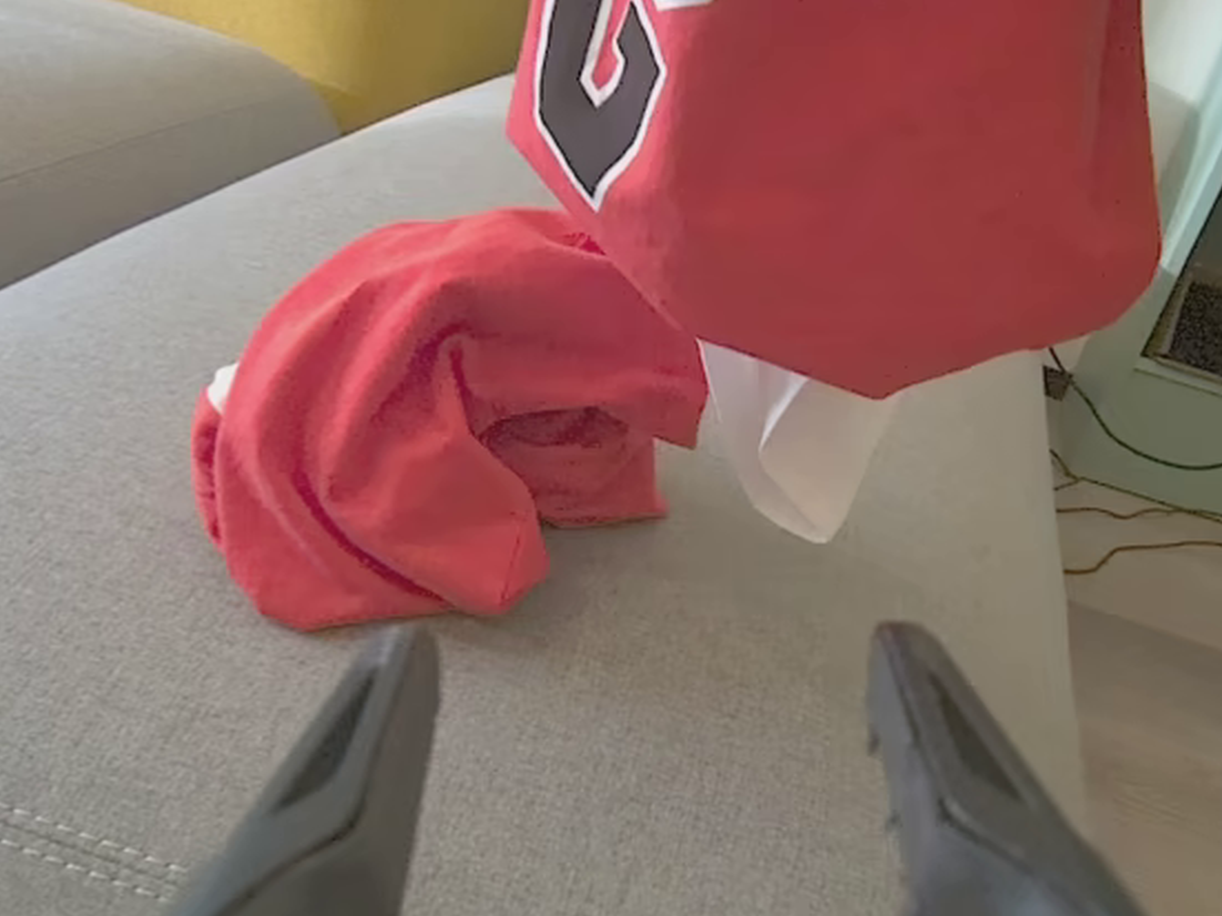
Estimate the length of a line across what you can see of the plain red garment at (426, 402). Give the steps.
Physical size ≈ 11.5 cm
Opposite edges: (334, 255), (540, 582)
Size in pixels = sqrt((540 - 334)^2 + (582 - 255)^2) = 386 px
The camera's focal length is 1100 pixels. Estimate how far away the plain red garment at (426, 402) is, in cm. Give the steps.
Distance = focal length * physical size / size in pixels = 1100 * 11.5 / 386 = 32.8 cm
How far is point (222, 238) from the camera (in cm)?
54.5
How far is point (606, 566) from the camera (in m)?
0.382
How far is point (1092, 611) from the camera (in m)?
1.117
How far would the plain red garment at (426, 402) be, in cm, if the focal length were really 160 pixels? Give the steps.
Distance = focal length * physical size / size in pixels = 160 * 11.5 / 386 = 4.8 cm
